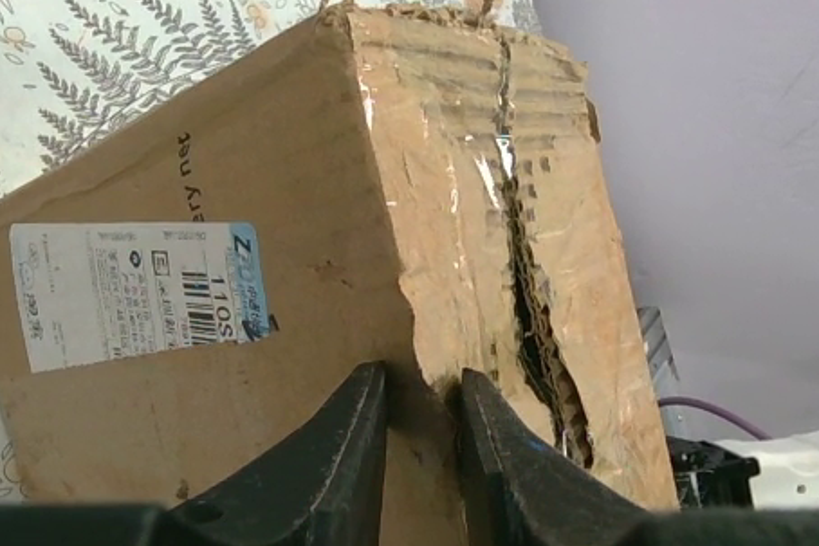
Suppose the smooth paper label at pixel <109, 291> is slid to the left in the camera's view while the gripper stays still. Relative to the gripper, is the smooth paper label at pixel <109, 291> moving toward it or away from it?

Away from it

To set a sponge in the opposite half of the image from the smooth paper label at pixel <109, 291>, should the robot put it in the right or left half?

Right

